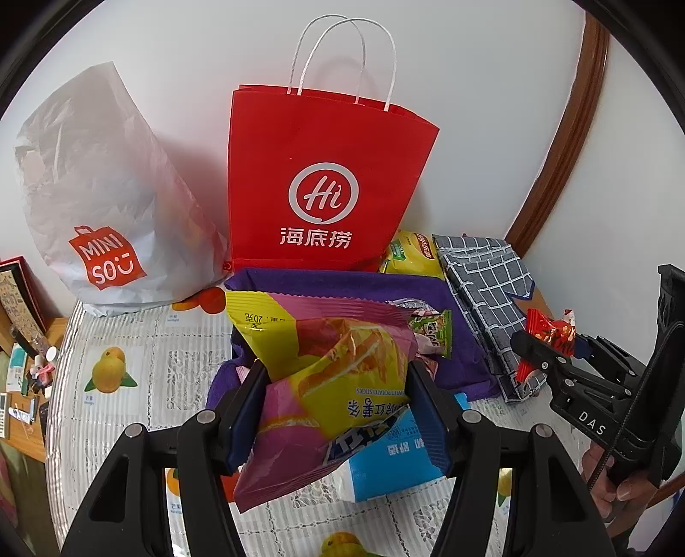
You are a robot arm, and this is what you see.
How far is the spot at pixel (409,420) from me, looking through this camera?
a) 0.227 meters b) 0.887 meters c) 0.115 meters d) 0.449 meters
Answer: a
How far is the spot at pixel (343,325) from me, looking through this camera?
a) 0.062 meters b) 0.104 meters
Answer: b
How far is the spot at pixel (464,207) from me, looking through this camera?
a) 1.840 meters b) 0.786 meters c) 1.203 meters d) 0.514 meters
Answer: d
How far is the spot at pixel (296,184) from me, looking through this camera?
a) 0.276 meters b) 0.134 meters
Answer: a
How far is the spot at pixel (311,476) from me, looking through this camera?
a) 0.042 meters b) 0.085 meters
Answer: b
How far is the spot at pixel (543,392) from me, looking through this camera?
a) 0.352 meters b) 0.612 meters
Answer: a
